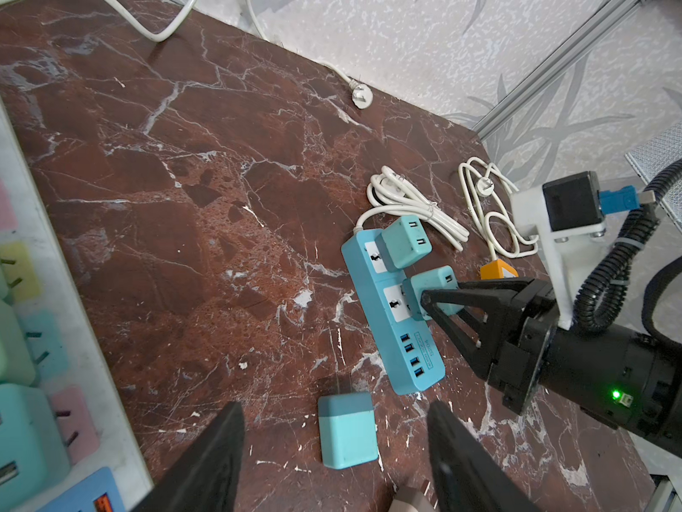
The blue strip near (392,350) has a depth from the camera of 28 centimeters.
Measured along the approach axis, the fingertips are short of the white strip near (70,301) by 7 centimeters.
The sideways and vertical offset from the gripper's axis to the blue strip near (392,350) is 6 centimeters right and 12 centimeters down.
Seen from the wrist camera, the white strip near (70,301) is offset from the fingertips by 15 centimeters left.
